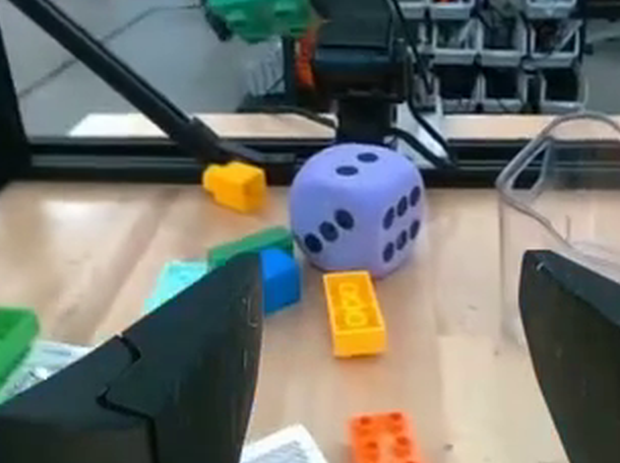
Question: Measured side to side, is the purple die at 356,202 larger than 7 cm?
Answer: yes

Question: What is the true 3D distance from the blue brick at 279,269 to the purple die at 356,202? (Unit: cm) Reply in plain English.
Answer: In the real scene, the blue brick at 279,269 and the purple die at 356,202 are separated by 7.2 cm, point to point.

